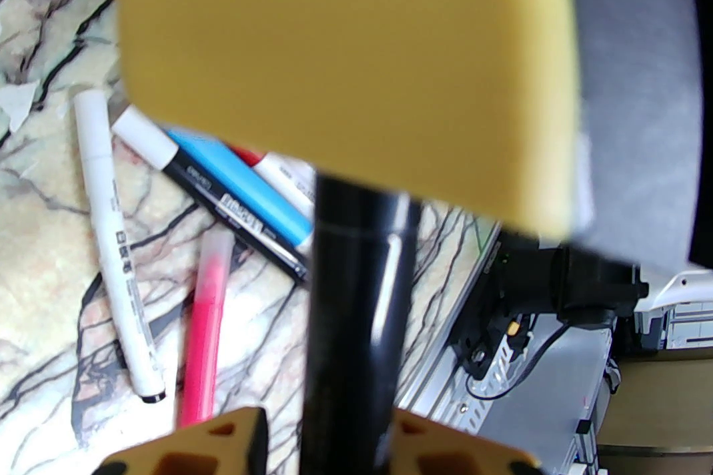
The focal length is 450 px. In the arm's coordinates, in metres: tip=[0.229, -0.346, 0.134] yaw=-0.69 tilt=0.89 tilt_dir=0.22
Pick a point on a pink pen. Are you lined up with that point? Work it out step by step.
Pink pen: pixel (217, 243)
Spot straight below the gripper: (143, 344)
Gap right in the image ≈ 0.039 m
Gap up in the image ≈ 0.048 m
Image right, in the arm's axes = (cos(yaw), sin(yaw)) = (cos(-0.69), sin(-0.69)) = (0.771, -0.637)
Image up, in the arm's axes = (-sin(yaw), cos(yaw)) = (0.637, 0.771)
Move = gap right × image right + gap up × image up = 0.039 × (0.771, -0.637) + 0.048 × (0.637, 0.771) = (0.061, 0.012) m
New position = tip + move = (0.229, -0.346) + (0.061, 0.012) = (0.290, -0.334) m
Length of the move = √(0.061² + 0.012²) = 0.062 m
Lined up (within 0.02 m)? 0.062 ≥ 0.02, so no
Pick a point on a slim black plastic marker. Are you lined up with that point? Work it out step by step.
Slim black plastic marker: pixel (146, 139)
Spot straight below the gripper: (143, 344)
Gap right in the image ≈ -0.003 m
Gap up in the image ≈ 0.091 m
Image right, in the arm's axes = (cos(yaw), sin(yaw)) = (cos(-0.69), sin(-0.69)) = (0.771, -0.637)
Image up, in the arm's axes = (-sin(yaw), cos(yaw)) = (0.637, 0.771)
Move = gap right × image right + gap up × image up = -0.003 × (0.771, -0.637) + 0.091 × (0.637, 0.771) = (0.056, 0.072) m
New position = tip + move = (0.229, -0.346) + (0.056, 0.072) = (0.285, -0.274) m
Length of the move = √(0.056² + 0.072²) = 0.091 m
Lined up (within 0.02 m)? 0.091 ≥ 0.02, so no
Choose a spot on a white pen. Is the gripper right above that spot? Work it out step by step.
White pen: pixel (89, 103)
Spot straight below the gripper: (143, 344)
Gap right in the image ≈ -0.033 m
Gap up in the image ≈ 0.103 m
Image right, in the arm's axes = (cos(yaw), sin(yaw)) = (cos(-0.69), sin(-0.69)) = (0.771, -0.637)
Image up, in the arm's axes = (-sin(yaw), cos(yaw)) = (0.637, 0.771)
Move = gap right × image right + gap up × image up = -0.033 × (0.771, -0.637) + 0.103 × (0.637, 0.771) = (0.040, 0.100) m
New position = tip + move = (0.229, -0.346) + (0.040, 0.100) = (0.269, -0.246) m
Length of the move = √(0.040² + 0.100²) = 0.108 m
Lined up (within 0.02 m)? 0.108 ≥ 0.02, so no
